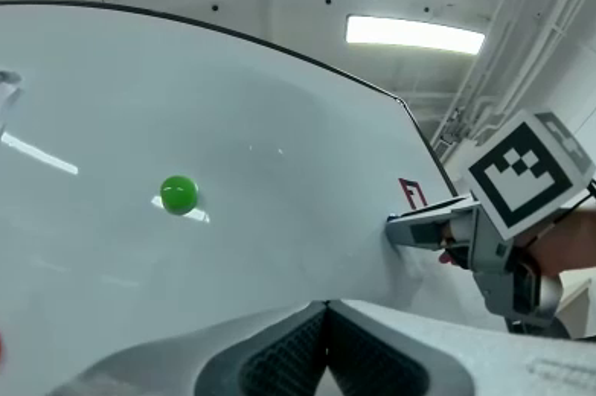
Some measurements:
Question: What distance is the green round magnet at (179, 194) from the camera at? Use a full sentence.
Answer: From where the picture was taken, the green round magnet at (179, 194) is about 166 mm away.

